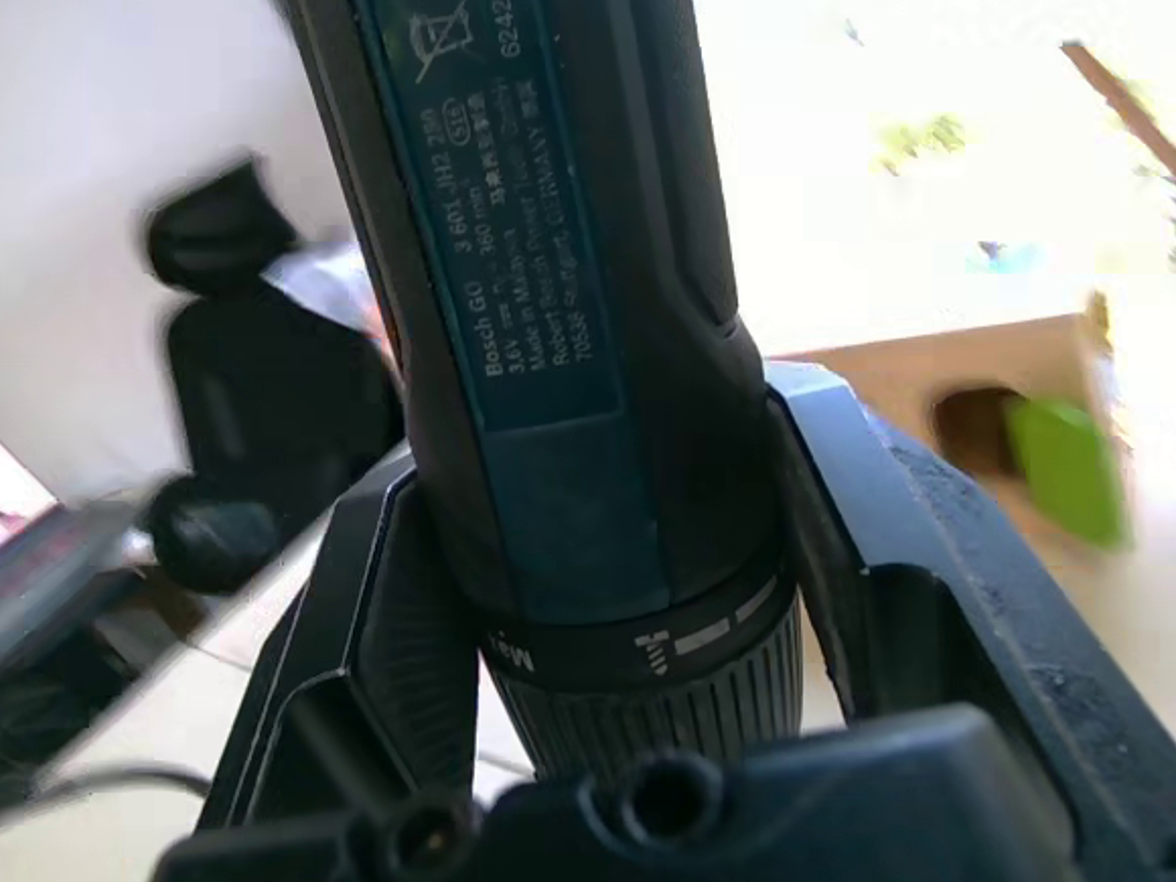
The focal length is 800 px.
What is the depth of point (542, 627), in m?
0.077
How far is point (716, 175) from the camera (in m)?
0.069
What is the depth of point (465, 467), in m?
0.072
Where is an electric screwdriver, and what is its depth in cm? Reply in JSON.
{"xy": [505, 63], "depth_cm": 6.0}
